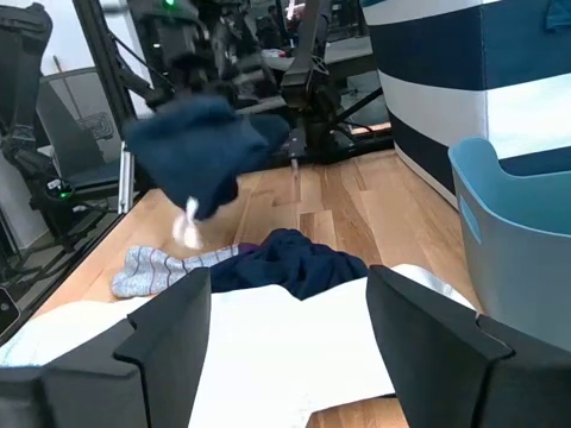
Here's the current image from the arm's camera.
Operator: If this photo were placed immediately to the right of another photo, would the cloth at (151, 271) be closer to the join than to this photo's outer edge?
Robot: yes
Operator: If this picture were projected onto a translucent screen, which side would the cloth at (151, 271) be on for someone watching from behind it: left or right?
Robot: right
